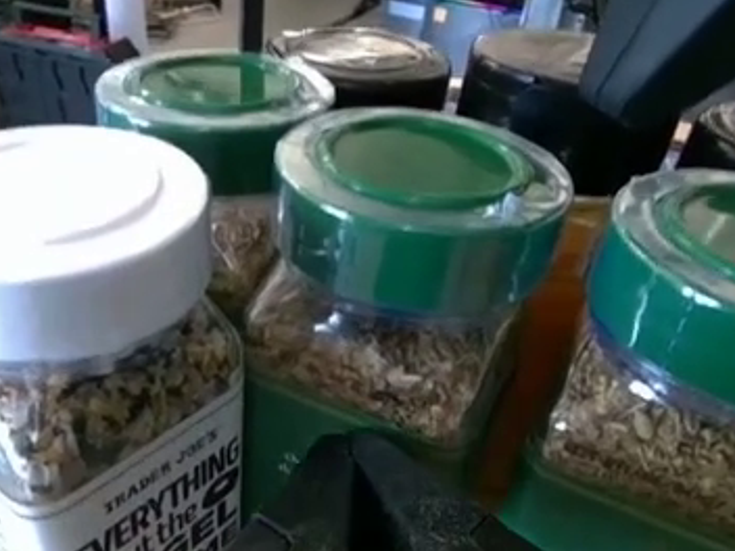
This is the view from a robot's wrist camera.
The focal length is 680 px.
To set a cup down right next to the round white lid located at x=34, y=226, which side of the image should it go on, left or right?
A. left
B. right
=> A. left
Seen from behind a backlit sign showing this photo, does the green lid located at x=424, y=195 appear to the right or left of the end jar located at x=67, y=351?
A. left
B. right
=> A. left
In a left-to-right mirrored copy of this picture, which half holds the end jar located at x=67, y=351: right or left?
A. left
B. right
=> B. right
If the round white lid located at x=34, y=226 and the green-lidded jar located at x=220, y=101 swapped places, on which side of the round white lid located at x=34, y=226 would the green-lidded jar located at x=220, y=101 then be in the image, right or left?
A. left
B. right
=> A. left
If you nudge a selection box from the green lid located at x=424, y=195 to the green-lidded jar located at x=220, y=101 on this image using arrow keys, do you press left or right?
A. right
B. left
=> B. left
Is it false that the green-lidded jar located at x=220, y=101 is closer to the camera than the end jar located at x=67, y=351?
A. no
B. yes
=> B. yes
